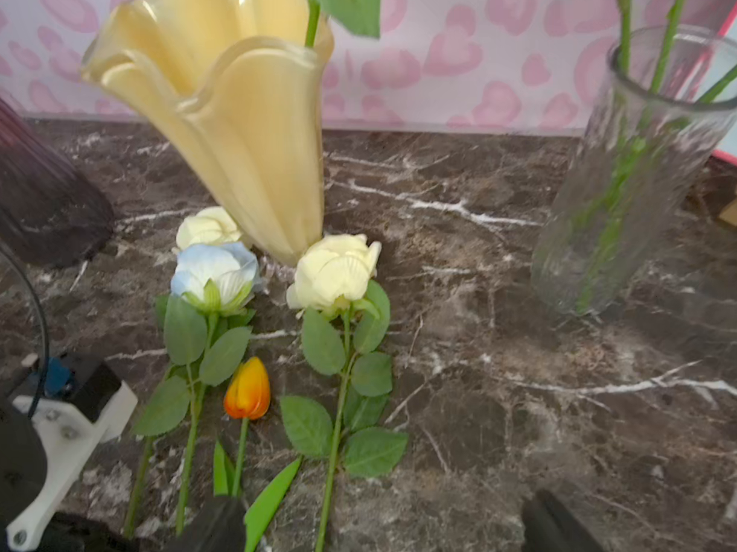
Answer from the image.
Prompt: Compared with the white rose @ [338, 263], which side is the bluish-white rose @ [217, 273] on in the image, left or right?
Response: left

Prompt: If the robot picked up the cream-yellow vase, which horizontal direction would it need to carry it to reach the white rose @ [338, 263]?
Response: right

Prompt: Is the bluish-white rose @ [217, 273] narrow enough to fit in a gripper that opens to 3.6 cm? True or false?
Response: false

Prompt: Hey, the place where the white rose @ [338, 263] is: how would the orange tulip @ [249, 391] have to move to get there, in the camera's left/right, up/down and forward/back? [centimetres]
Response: 6.7 cm to the right; 9.6 cm up; 3.0 cm forward

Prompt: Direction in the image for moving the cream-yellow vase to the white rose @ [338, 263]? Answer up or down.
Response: down

